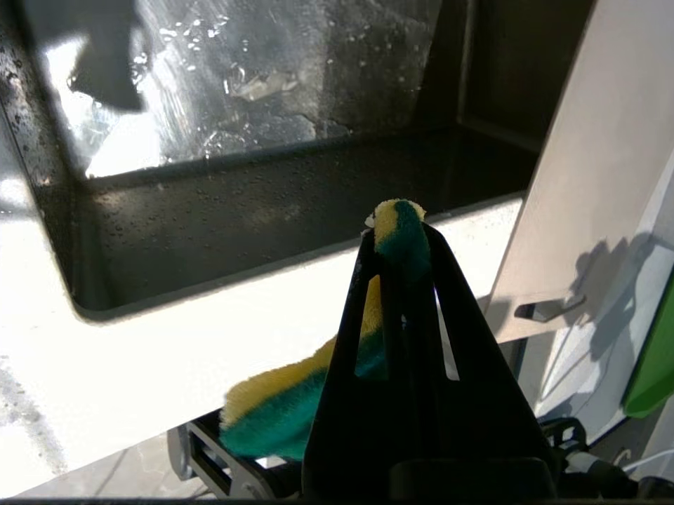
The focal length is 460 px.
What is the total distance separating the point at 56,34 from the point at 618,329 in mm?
806

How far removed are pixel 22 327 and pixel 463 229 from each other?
0.32 m

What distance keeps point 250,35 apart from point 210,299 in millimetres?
299

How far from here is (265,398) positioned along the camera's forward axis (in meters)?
0.13

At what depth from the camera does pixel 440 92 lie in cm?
60.0

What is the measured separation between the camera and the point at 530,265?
0.48 metres

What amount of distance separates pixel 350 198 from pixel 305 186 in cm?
5.1

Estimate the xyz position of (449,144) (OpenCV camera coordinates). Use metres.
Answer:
(0.141, -0.134, 0.560)

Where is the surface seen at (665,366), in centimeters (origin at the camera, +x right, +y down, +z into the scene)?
(66.5, 23.1, 87.4)

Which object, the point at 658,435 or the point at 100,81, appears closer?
the point at 100,81

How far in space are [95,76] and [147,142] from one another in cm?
6.7

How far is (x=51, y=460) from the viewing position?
29.1 centimetres

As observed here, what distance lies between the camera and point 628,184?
535 mm

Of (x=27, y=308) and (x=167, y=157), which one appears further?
(x=167, y=157)

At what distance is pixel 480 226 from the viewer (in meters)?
0.41

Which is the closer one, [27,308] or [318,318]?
[27,308]

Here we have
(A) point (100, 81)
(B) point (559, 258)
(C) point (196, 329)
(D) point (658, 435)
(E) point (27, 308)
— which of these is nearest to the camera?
(E) point (27, 308)

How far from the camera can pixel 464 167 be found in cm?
49.6

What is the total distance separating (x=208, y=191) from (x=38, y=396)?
223 mm

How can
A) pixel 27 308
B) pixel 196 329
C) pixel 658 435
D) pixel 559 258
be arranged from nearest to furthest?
pixel 27 308
pixel 196 329
pixel 559 258
pixel 658 435

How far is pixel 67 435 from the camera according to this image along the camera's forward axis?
0.951 feet

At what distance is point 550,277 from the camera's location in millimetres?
509

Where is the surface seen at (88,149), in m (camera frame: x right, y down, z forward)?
(-0.222, -0.092, 0.421)
